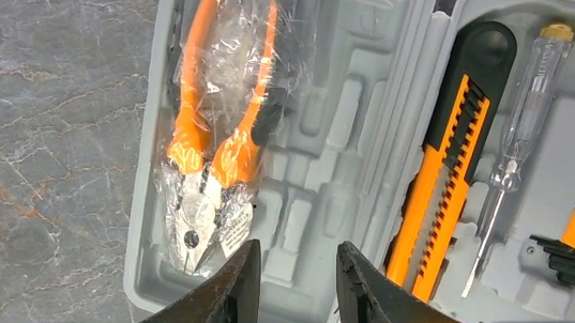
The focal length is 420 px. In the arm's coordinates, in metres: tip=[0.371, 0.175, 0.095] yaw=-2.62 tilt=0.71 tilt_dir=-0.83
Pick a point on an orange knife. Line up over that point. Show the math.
Orange knife: pixel (450, 172)
Spot straight below the gripper: (322, 210)
Gap right in the image ≈ 0.061 m
Gap up in the image ≈ 0.022 m
Image right, in the arm's axes = (cos(yaw), sin(yaw)) = (cos(-2.62), sin(-2.62)) = (-0.867, -0.498)
Image up, in the arm's axes = (-sin(yaw), cos(yaw)) = (0.498, -0.867)
Move = gap right × image right + gap up × image up = 0.061 × (-0.867, -0.498) + 0.022 × (0.498, -0.867) = (-0.042, -0.049) m
Goal = tip + move = (0.371, 0.175) + (-0.042, -0.049) = (0.329, 0.126) m
Length of the move = √((-0.042)² + (-0.049)²) = 0.065 m
Lined up before the move (within 0.02 m)? 0.065 ≥ 0.02, so no
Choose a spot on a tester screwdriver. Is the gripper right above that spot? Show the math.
Tester screwdriver: pixel (514, 148)
Spot straight below the gripper: (322, 210)
Gap right in the image ≈ 0.089 m
Gap up in the image ≈ 0.033 m
Image right, in the arm's axes = (cos(yaw), sin(yaw)) = (cos(-2.62), sin(-2.62)) = (-0.867, -0.498)
Image up, in the arm's axes = (-sin(yaw), cos(yaw)) = (0.498, -0.867)
Move = gap right × image right + gap up × image up = 0.089 × (-0.867, -0.498) + 0.033 × (0.498, -0.867) = (-0.061, -0.073) m
Goal = tip + move = (0.371, 0.175) + (-0.061, -0.073) = (0.310, 0.102) m
Length of the move = √((-0.061)² + (-0.073)²) = 0.095 m
Lined up (within 0.02 m)? 0.095 ≥ 0.02, so no
